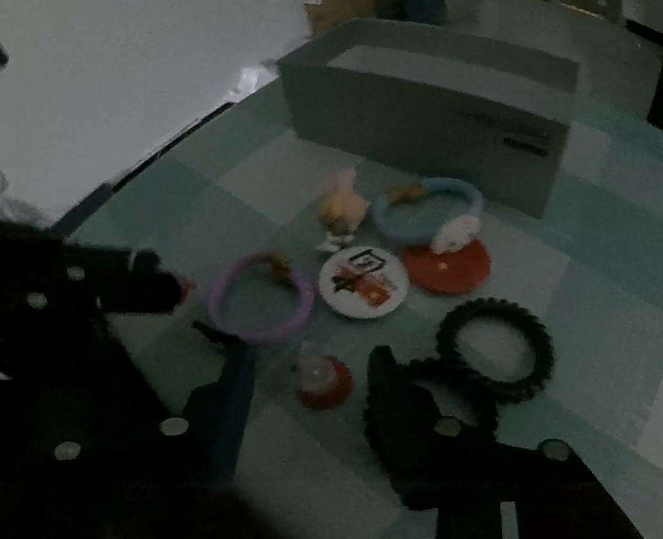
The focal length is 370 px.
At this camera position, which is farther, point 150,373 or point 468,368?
point 150,373

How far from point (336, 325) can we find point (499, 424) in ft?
0.268

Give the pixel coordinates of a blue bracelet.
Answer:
(426, 211)

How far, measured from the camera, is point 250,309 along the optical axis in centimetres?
17.4

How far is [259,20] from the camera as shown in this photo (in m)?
0.926

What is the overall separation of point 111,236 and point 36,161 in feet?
2.558

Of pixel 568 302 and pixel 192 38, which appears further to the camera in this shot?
pixel 192 38

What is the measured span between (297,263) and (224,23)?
3.337 feet

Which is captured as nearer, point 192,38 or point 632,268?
point 632,268

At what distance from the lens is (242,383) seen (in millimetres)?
97

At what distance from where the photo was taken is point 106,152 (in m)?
0.830

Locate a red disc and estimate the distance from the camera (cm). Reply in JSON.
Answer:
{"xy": [447, 265], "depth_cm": 16.3}

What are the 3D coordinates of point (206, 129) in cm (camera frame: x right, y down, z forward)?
(-10.4, -11.7, 28.2)

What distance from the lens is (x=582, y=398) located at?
120mm

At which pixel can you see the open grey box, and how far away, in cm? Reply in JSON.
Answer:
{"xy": [429, 106], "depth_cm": 17.0}

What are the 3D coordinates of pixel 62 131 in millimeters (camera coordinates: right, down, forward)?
(-673, -344, 706)

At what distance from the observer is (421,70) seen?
0.802 feet

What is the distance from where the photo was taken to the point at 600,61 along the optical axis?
3.413ft

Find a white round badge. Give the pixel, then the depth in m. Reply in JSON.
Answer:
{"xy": [363, 289], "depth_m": 0.163}

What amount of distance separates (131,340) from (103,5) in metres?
0.913

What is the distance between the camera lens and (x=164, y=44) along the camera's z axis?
783 millimetres
